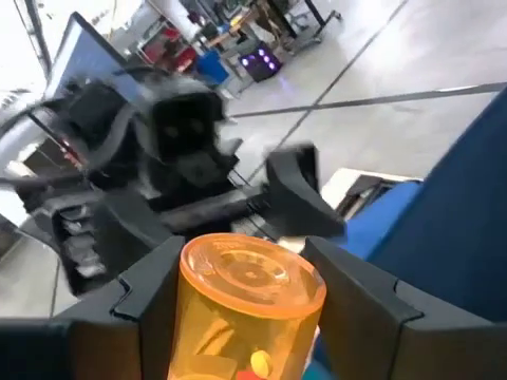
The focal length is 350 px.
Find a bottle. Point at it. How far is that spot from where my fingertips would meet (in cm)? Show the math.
Where the fingertips would meet: at (245, 250), depth ≈ 10.9 cm
Bottle: at (246, 267), depth ≈ 9.3 cm
Forward = object depth − fingertip depth = 9.3 − 10.9 = -1.6 cm
Right of the fingertips ≈ -0.1 cm
Down from the fingertips ≈ 0.2 cm
Distance = √(forward² + right² + down²) = √((-1.6)² + (-0.1)² + 0.2²) = 1.6 cm
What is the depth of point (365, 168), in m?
2.300
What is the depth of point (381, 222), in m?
0.600
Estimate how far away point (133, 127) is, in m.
0.260
